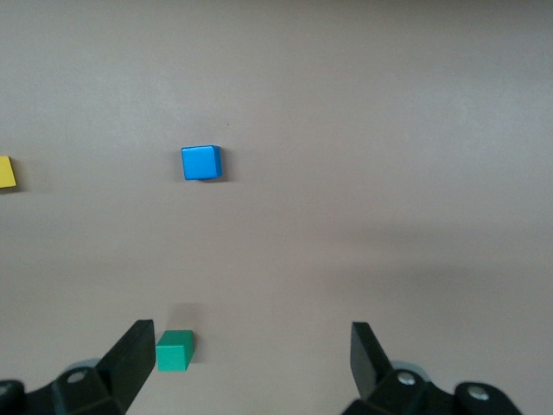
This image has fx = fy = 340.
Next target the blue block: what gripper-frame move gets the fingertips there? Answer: Left by 10.2cm, up by 9.0cm and forward by 35.7cm
